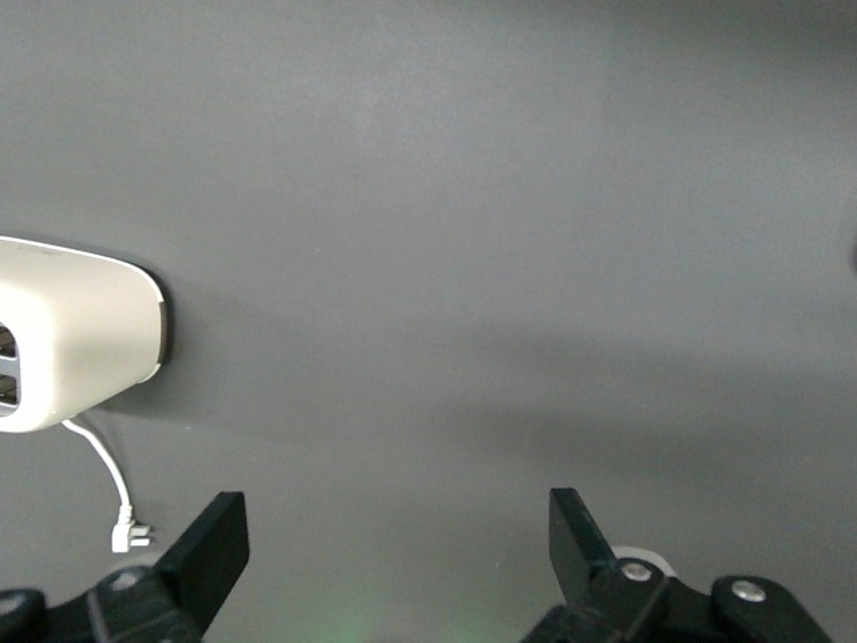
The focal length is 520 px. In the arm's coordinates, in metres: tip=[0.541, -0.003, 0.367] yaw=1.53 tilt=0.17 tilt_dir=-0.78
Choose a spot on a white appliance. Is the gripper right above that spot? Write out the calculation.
White appliance: at (67, 350)
Going straight down, the gripper lands at: (464, 310)
Gap right in the picture: about -0.321 m
Gap up in the picture: about -0.008 m
Picture right, in the arm's axes = (cos(yaw), sin(yaw)) = (cos(1.53), sin(1.53)) = (0.041, 0.999)
Picture up, in the arm's axes = (-sin(yaw), cos(yaw)) = (-0.999, 0.041)
Move = gap right * picture right + gap up * picture up = -0.321 * (0.041, 0.999) + (-0.008) * (-0.999, 0.041) = (-0.005, -0.321) m
New position = tip + move = (0.541, -0.003) + (-0.005, -0.321) = (0.536, -0.324) m
Length of the move = sqrt((-0.005)^2 + (-0.321)^2) = 0.321 m
Lined up (within 0.02 m)? 0.321 >= 0.02, so no
